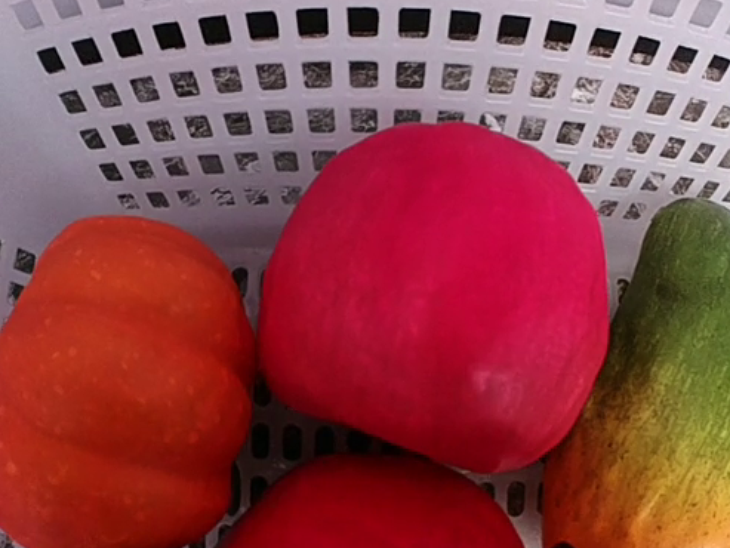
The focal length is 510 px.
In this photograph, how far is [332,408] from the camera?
85 millimetres

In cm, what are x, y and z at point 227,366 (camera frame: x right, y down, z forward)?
(-2.5, 1.7, 9.0)

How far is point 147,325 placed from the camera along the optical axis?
0.080 m

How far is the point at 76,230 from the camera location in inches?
3.65

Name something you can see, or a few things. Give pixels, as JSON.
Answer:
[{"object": "white mesh plastic basket", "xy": [342, 40]}]

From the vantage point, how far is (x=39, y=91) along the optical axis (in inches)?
4.09

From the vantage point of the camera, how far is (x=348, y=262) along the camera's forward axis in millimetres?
82

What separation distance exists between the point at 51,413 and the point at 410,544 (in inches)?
2.45

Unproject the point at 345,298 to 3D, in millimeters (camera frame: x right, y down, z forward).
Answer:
(-3, 4, 81)

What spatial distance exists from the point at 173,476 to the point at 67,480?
19 mm

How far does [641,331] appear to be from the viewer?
110 mm

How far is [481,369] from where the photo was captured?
0.075 metres

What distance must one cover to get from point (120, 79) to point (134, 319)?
64 mm

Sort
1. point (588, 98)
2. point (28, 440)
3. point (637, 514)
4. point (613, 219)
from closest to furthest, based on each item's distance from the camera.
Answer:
point (28, 440) < point (637, 514) < point (588, 98) < point (613, 219)

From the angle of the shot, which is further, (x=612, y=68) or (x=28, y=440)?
(x=612, y=68)

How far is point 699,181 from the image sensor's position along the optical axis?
0.419 feet

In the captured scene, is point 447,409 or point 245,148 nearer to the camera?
point 447,409

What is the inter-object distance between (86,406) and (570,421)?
8.5cm
